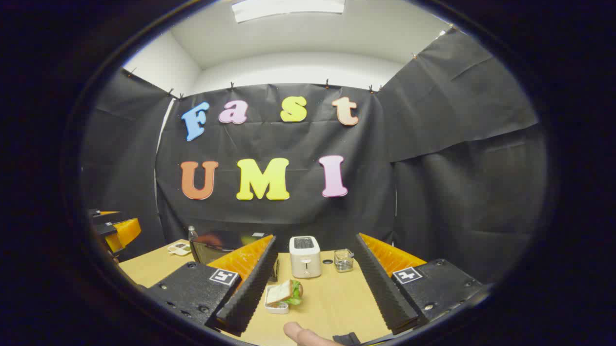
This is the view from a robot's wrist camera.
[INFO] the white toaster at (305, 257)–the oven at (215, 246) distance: 38 centimeters
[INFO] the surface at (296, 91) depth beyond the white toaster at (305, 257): 61 centimeters
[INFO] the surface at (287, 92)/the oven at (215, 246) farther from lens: the surface at (287, 92)
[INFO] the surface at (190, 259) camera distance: 54 centimeters
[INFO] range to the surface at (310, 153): 110 centimeters
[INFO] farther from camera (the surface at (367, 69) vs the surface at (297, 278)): the surface at (367, 69)
